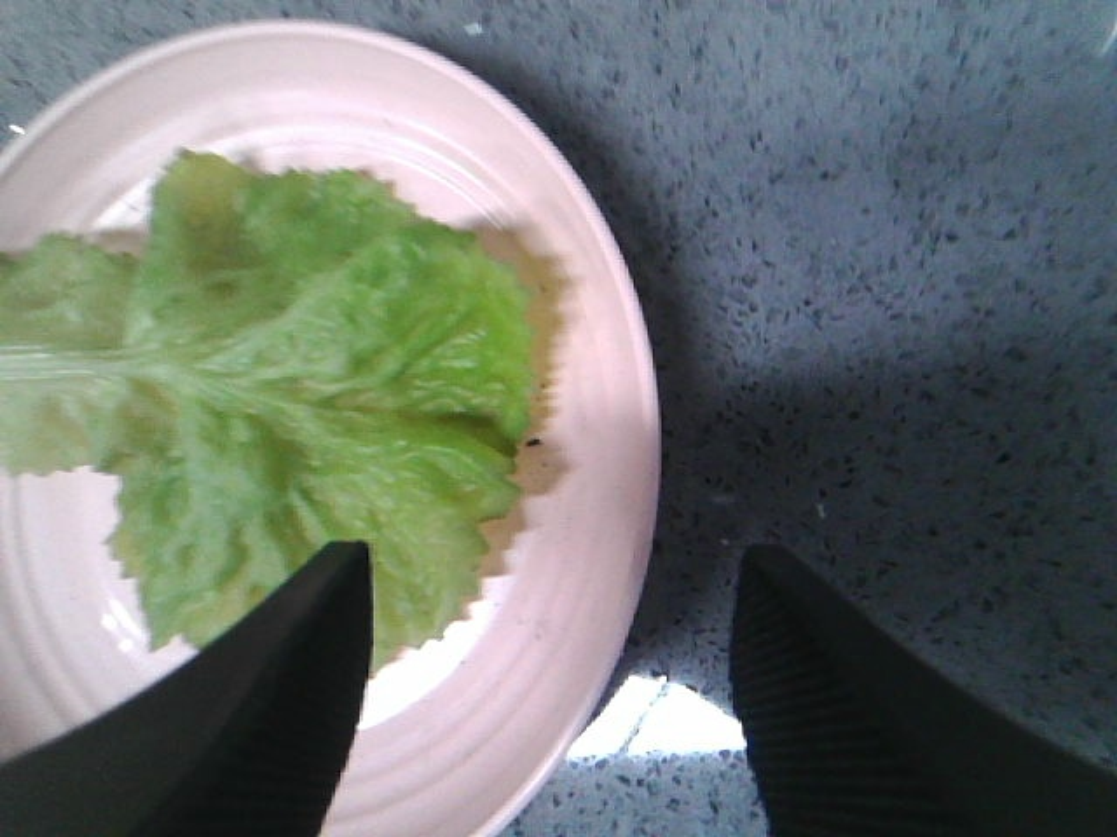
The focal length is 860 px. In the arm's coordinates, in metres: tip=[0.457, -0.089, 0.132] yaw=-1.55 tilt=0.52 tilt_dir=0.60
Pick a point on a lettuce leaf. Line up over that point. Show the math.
Lettuce leaf: at (301, 375)
Spot straight below the gripper: (635, 558)
Gap right in the image ≈ -0.078 m
Gap up in the image ≈ 0.038 m
Image right, in the arm's axes = (cos(yaw), sin(yaw)) = (cos(-1.55), sin(-1.55)) = (0.021, -1.000)
Image up, in the arm's axes = (-sin(yaw), cos(yaw)) = (1.000, 0.021)
Move = gap right · image right + gap up · image up = -0.078 · (0.021, -1.000) + 0.038 · (1.000, 0.021) = (0.036, 0.079) m
Goal = tip + move = (0.457, -0.089) + (0.036, 0.079) = (0.493, -0.010) m
Length of the move = √(0.036² + 0.079²) = 0.087 m
Lined up before moving (within 0.02 m)? 0.087 ≥ 0.02, so no
